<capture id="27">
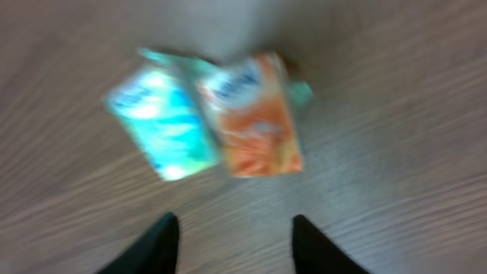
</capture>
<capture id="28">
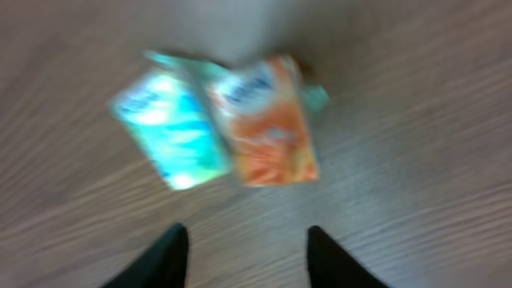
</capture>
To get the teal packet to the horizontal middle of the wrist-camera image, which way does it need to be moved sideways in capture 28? right
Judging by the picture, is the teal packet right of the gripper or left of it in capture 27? left
